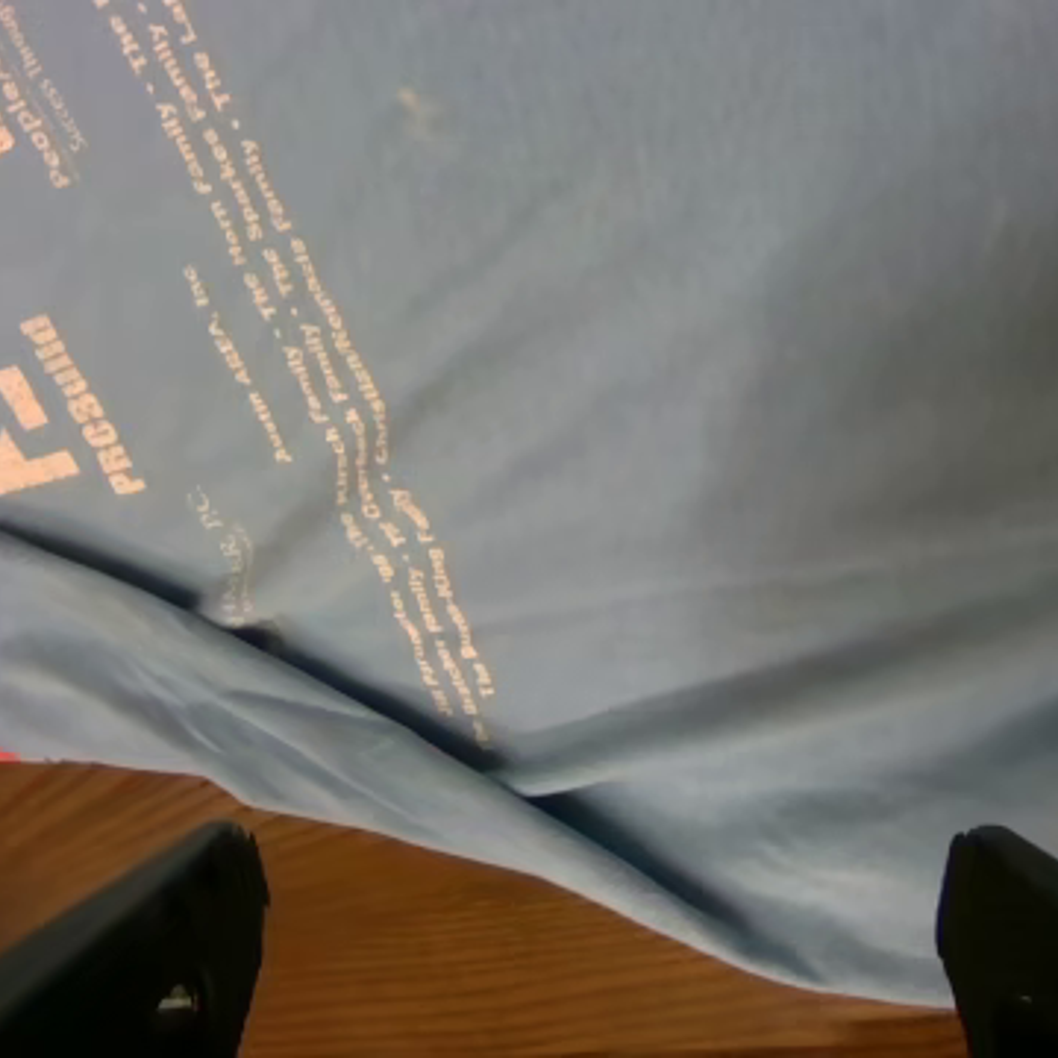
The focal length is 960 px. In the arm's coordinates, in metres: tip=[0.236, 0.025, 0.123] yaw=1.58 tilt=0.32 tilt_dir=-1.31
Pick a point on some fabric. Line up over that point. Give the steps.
Fabric: at (709, 442)
Going straight down, the gripper lands at: (795, 399)
Offset right in the picture ≈ -0.018 m
Offset up in the picture ≈ -0.013 m
Picture right, in the arm's axes = (cos(yaw), sin(yaw)) = (cos(1.58), sin(1.58)) = (-0.009, 1.000)
Picture up, in the arm's axes = (-sin(yaw), cos(yaw)) = (-1.000, -0.009)
Move = offset right · picture right + offset up · picture up = -0.018 · (-0.009, 1.000) + (-0.013) · (-1.000, -0.009) = (0.013, -0.018) m
New position = tip + move = (0.236, 0.025) + (0.013, -0.018) = (0.249, 0.007) m
Length of the move = √(0.013² + (-0.018)²) = 0.022 m
Lined up before the move (within 0.02 m)? 0.022 ≥ 0.02, so no
